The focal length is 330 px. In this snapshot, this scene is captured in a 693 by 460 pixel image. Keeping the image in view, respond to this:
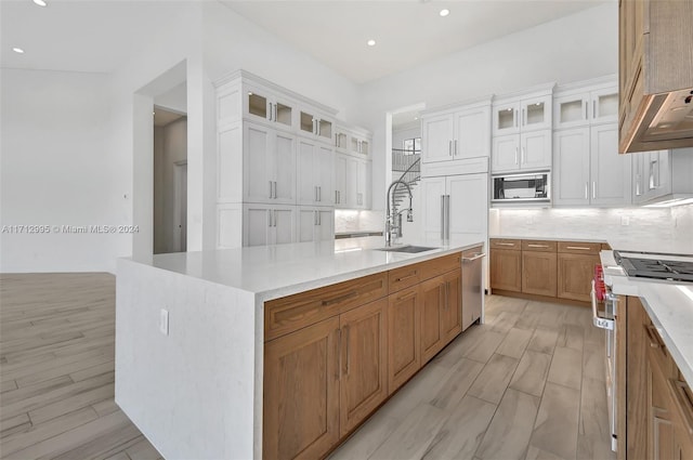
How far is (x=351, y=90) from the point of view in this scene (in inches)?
268

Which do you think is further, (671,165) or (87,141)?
(87,141)

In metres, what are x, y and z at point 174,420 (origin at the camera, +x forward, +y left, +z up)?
(1.42, 0.75, -0.83)

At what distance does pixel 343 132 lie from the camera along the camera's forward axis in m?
5.87

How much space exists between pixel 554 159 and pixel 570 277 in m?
1.58

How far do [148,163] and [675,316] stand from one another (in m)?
7.01

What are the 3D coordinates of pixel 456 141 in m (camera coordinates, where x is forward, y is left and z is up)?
(5.04, -1.70, 1.38)

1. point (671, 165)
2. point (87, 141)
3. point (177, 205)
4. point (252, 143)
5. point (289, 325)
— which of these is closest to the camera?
point (289, 325)

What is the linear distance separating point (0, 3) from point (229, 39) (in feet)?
10.3

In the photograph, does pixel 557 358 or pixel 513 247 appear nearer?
pixel 557 358

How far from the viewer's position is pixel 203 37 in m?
4.07

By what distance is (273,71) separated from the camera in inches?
201

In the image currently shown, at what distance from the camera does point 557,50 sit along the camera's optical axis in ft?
15.4

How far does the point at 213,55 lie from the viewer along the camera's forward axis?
13.8 feet

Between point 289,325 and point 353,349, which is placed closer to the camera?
point 289,325

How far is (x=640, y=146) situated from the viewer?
1831mm

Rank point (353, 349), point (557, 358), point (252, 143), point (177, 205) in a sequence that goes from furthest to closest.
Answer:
point (177, 205), point (252, 143), point (557, 358), point (353, 349)

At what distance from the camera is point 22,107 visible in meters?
6.29

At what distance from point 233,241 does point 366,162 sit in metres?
3.41

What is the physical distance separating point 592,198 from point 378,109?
410 cm

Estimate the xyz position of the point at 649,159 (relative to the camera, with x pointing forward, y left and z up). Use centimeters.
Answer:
(298, -278, 65)

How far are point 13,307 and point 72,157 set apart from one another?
151 inches

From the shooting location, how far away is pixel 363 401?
1650 mm
